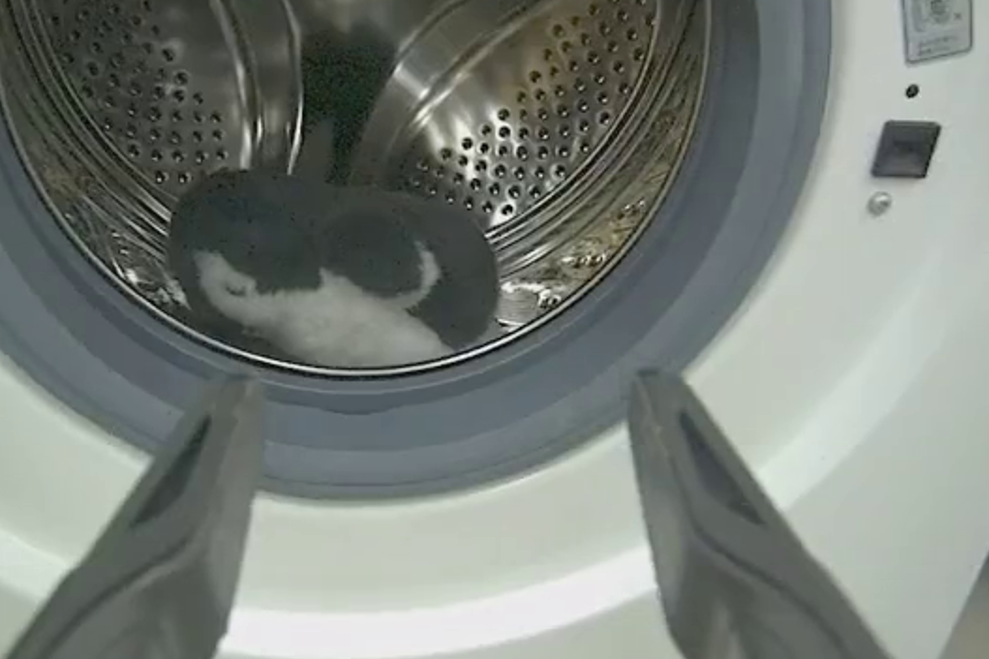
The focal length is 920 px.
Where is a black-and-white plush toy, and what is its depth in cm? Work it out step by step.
Location: (342, 273)
Edges: (169, 249), (497, 301)
Apparent size = sqrt((497 - 169)**2 + (301 - 249)**2) = 332 px
Real size ~ 16.6 cm
Depth = focal length * real size / apparent size = 920 * 16.6 / 332 = 46.0 cm
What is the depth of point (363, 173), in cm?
45.0
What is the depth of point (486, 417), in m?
0.416
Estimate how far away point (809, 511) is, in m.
0.415
